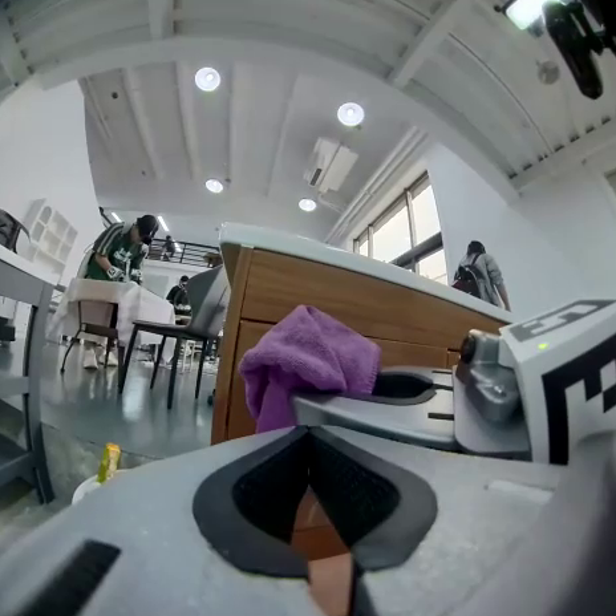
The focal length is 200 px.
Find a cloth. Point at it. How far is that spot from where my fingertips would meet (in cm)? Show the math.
Where the fingertips would meet: at (321, 421), depth ≈ 11.0 cm
Cloth: at (302, 359), depth ≈ 11.9 cm
Forward = object depth - fingertip depth = 11.9 - 11.0 = 0.9 cm
Right of the fingertips ≈ -1.1 cm
Down from the fingertips ≈ -3.5 cm
Straight-line distance = √(forward² + right² + down²) = √(0.9² + (-1.1)² + (-3.5)²) = 3.8 cm
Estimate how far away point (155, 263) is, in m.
5.052
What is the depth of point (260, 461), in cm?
7.1
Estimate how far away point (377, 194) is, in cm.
454.3
